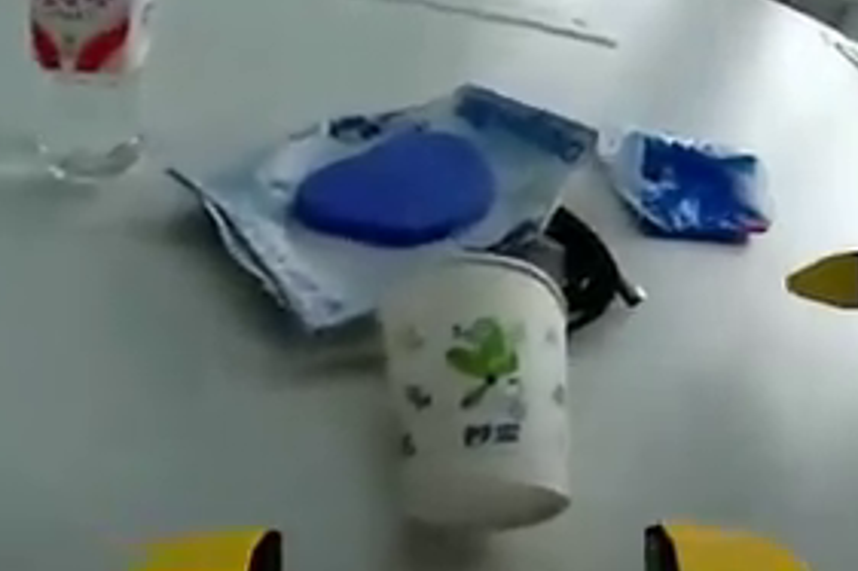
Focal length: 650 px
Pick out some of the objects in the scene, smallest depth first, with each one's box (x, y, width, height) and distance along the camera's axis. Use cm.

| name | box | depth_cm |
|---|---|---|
| white paper cup | [379, 253, 192, 275] | 19.9 |
| blue oval object | [293, 131, 205, 116] | 30.6 |
| blue white plastic packet | [171, 85, 427, 248] | 35.4 |
| blue white plastic packet | [605, 131, 164, 113] | 43.3 |

